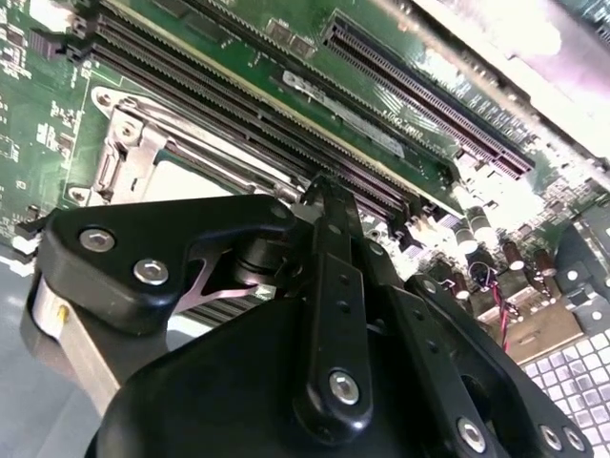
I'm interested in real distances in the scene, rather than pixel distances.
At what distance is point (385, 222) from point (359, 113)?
5.4cm

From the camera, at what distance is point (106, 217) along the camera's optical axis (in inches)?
3.17

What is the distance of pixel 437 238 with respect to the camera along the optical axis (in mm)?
152

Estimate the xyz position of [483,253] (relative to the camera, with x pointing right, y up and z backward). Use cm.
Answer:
(8.5, -1.3, -17.7)

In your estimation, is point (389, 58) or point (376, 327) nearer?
point (376, 327)

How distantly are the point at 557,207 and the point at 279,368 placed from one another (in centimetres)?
14.8

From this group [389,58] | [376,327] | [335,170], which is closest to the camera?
[376,327]

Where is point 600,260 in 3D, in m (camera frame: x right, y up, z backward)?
(0.118, -0.013, -0.148)

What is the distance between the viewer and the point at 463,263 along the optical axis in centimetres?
18.6

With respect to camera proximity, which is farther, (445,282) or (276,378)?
(445,282)

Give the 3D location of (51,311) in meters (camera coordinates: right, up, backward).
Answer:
(-0.051, -0.017, -0.076)

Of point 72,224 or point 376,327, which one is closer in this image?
point 72,224

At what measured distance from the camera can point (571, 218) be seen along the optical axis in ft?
0.537

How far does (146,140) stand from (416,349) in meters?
0.124

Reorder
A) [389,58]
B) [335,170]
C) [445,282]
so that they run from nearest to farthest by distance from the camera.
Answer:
[389,58] < [335,170] < [445,282]

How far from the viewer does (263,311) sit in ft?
0.270

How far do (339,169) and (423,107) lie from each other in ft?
0.134

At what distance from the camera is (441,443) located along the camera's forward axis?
2.46 inches

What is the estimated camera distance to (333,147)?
5.88 inches

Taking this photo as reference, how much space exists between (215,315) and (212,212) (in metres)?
0.142

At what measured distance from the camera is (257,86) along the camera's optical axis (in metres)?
0.105

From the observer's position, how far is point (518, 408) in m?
0.084
